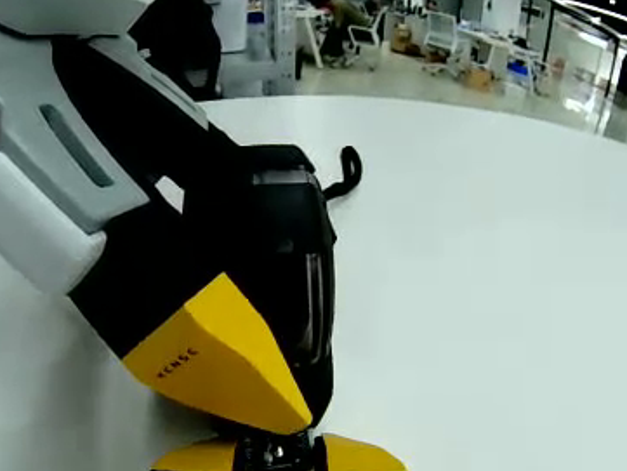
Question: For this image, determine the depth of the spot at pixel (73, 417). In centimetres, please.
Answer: 11.6

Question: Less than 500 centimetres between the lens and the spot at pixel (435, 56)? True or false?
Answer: True

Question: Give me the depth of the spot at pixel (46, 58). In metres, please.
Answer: 0.073

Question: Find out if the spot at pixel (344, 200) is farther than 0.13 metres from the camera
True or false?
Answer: True

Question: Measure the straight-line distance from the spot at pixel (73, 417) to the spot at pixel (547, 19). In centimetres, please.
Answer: 581.8

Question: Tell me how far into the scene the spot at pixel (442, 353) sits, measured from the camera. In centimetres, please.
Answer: 15.7

